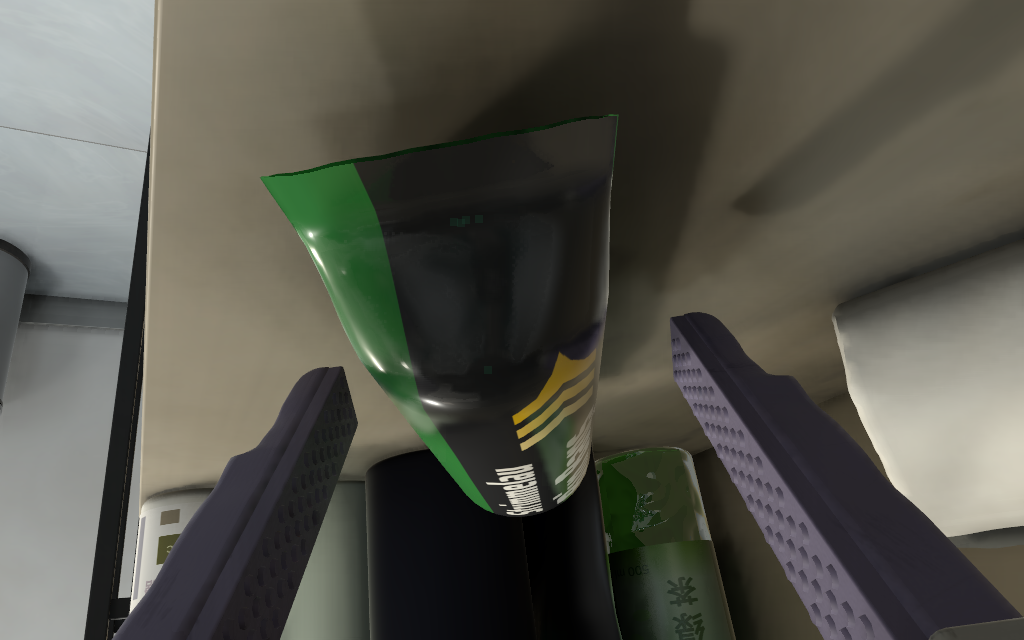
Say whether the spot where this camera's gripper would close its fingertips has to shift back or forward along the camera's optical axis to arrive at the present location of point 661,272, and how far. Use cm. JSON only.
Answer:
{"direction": "forward", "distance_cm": 2.4}

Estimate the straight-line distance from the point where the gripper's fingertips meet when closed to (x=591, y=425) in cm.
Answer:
3.0

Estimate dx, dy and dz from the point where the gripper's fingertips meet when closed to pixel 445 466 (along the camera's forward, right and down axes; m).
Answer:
(0.011, -0.017, 0.026)

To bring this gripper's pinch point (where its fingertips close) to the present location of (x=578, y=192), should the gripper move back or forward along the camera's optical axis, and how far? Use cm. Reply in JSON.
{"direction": "back", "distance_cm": 5.8}

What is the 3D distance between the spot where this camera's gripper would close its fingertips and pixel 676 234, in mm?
55

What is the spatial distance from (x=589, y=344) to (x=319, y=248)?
4.8 cm

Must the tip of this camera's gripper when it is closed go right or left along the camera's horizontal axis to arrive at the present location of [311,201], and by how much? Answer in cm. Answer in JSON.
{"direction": "left", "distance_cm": 3.0}

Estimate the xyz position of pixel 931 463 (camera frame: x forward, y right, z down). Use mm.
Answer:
(184, 114, 39)

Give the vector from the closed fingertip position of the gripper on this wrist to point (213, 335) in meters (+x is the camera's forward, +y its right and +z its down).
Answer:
(0.026, -0.085, -0.008)

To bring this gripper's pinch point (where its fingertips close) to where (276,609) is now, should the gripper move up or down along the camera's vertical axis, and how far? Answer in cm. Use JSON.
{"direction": "down", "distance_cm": 3.3}

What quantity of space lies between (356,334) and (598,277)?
0.139ft

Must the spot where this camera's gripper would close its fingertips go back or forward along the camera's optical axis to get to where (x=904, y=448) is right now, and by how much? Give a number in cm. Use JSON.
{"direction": "forward", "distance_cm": 1.9}

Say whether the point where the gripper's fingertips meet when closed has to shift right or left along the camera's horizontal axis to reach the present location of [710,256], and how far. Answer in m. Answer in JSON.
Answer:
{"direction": "right", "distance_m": 0.055}

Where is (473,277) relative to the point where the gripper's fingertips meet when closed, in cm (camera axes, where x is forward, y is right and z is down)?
(-5.6, -0.6, -2.0)

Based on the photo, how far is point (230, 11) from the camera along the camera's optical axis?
0.099 meters

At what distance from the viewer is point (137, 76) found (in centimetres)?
112.1

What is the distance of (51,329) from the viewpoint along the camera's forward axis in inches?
66.13

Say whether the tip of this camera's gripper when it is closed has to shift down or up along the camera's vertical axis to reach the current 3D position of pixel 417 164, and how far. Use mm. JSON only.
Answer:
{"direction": "up", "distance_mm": 35}

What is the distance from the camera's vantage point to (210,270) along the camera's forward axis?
162mm

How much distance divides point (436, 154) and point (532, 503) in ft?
0.438
